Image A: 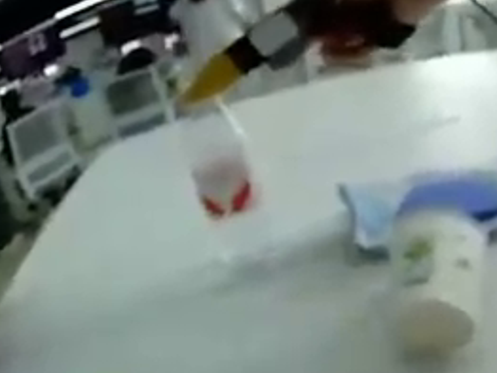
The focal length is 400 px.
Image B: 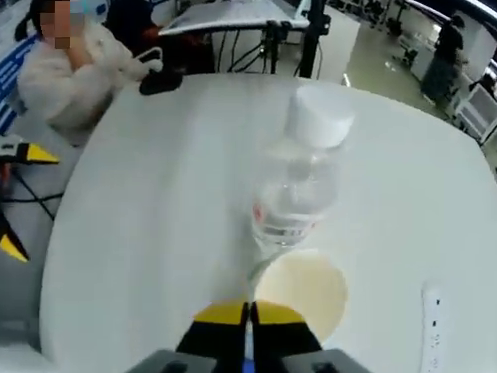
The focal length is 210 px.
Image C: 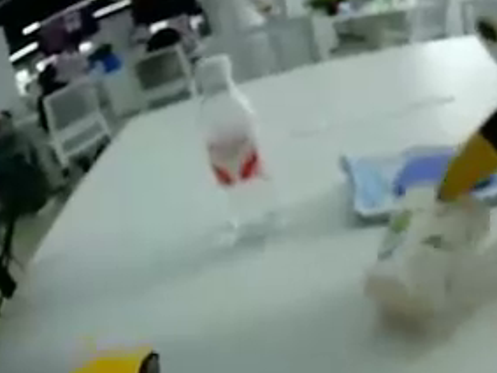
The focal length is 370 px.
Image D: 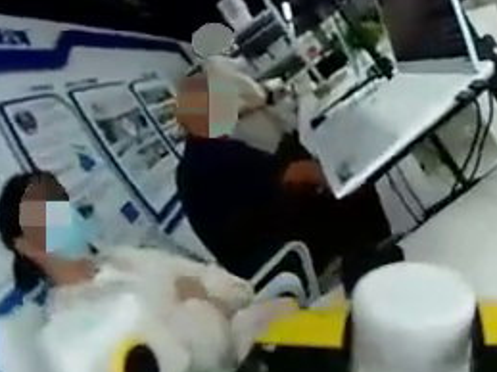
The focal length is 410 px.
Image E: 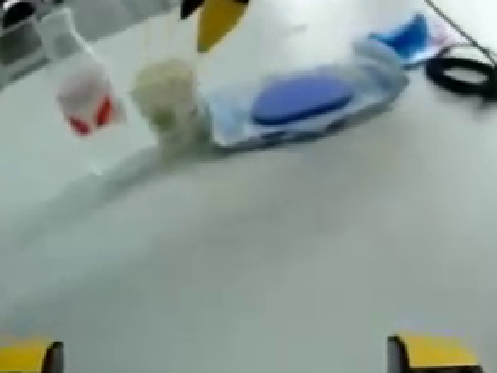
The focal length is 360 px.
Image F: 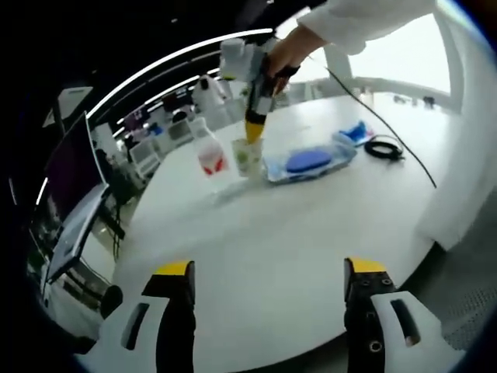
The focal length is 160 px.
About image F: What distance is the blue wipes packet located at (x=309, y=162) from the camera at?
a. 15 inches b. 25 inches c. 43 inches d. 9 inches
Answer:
a. 15 inches
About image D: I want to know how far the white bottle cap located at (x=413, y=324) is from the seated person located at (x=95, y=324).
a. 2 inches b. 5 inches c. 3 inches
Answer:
b. 5 inches
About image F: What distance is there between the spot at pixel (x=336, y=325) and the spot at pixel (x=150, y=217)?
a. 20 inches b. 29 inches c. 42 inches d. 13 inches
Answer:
a. 20 inches
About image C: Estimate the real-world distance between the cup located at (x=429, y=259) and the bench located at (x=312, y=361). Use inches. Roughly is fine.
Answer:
4 inches.
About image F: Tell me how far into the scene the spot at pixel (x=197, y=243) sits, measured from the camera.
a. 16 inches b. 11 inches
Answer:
b. 11 inches
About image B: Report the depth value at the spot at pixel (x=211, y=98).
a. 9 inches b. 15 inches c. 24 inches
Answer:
b. 15 inches
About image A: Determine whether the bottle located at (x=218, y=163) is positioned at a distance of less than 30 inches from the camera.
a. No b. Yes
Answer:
b. Yes
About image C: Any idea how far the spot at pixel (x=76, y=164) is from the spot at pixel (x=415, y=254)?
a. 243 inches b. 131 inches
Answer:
b. 131 inches
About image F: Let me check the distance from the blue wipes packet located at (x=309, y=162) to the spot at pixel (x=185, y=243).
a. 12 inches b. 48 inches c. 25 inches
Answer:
a. 12 inches
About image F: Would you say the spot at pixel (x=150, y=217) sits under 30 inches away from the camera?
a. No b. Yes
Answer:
b. Yes
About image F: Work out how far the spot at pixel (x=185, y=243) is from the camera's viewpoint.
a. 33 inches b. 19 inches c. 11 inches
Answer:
c. 11 inches
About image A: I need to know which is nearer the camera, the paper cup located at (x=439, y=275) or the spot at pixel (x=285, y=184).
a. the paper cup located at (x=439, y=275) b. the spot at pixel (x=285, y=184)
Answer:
a. the paper cup located at (x=439, y=275)
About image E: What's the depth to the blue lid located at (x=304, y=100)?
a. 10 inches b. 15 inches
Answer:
b. 15 inches
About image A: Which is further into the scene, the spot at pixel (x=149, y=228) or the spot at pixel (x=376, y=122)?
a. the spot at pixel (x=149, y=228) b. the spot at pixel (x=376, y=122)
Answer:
b. the spot at pixel (x=376, y=122)
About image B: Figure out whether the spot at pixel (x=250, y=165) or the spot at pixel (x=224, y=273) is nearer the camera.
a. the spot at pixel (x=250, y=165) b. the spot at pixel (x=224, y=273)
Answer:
b. the spot at pixel (x=224, y=273)
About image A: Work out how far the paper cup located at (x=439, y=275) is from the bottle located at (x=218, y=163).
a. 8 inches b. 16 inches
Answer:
a. 8 inches
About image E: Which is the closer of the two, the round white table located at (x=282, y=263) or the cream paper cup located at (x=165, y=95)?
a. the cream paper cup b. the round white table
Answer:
b. the round white table
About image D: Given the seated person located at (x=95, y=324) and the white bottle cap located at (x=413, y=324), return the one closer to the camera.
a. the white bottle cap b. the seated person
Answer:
a. the white bottle cap
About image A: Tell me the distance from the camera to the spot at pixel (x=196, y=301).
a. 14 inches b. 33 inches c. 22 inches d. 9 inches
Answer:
a. 14 inches
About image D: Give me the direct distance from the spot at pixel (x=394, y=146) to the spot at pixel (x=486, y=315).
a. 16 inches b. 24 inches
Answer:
a. 16 inches
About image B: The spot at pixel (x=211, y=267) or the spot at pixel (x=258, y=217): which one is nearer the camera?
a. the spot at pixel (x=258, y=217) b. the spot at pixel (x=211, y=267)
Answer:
a. the spot at pixel (x=258, y=217)
